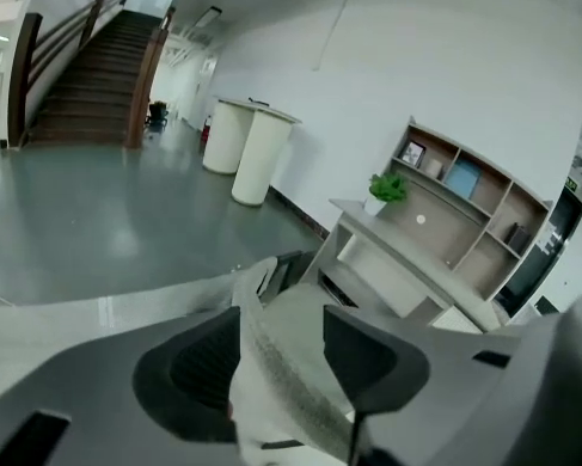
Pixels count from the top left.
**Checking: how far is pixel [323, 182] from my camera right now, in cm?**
That's 139.7 cm.

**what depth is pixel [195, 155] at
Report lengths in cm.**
Somewhere near 196.0 cm.

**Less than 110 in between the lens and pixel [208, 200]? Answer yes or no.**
Yes.

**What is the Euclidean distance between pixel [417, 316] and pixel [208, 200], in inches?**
About 60.7 in, straight-line.

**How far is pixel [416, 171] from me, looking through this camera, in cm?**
Close to 84.6 cm.

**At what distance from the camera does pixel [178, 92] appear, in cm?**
It's roughly 383.1 cm from the lens.

